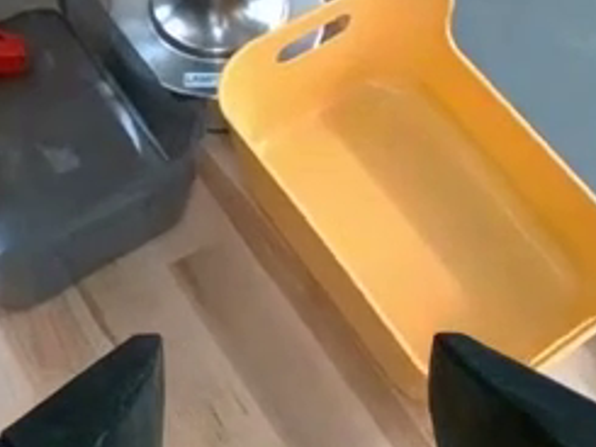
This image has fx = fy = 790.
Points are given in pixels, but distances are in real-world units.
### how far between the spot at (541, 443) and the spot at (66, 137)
about 16.1 inches

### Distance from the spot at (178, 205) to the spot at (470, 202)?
about 6.4 inches

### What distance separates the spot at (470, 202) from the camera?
about 17.7 inches

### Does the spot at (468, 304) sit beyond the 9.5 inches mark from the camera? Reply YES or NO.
YES

